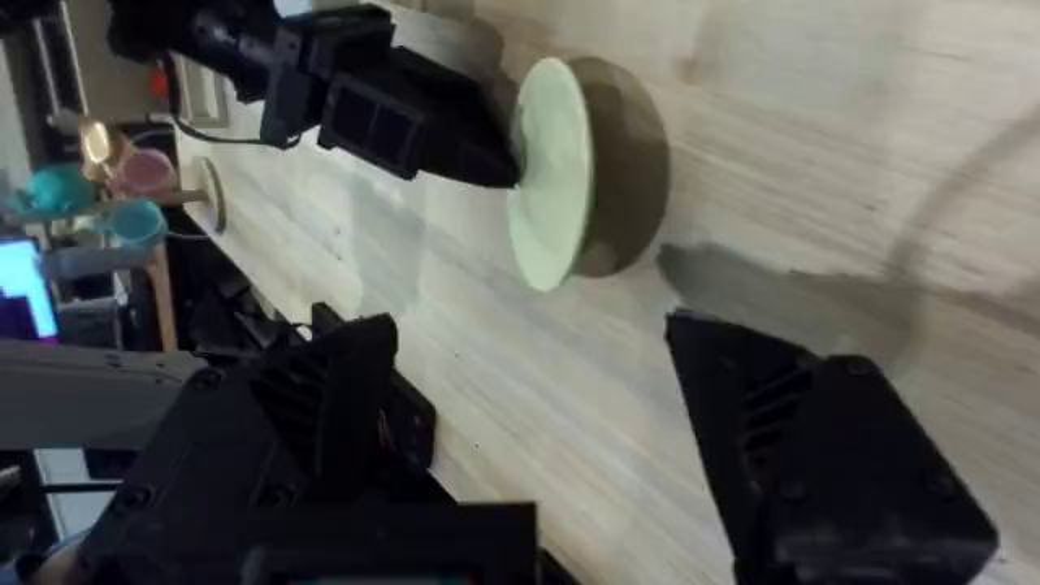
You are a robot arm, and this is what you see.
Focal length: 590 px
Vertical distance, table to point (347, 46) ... 8.8 centimetres
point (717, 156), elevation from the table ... 0.0 centimetres
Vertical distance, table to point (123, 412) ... 19.6 centimetres
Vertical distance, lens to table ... 23.9 centimetres
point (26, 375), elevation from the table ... 23.7 centimetres
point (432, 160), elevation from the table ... 5.9 centimetres
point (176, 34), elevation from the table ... 14.0 centimetres
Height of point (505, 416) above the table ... 0.0 centimetres
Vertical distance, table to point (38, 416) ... 23.6 centimetres
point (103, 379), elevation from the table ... 20.2 centimetres
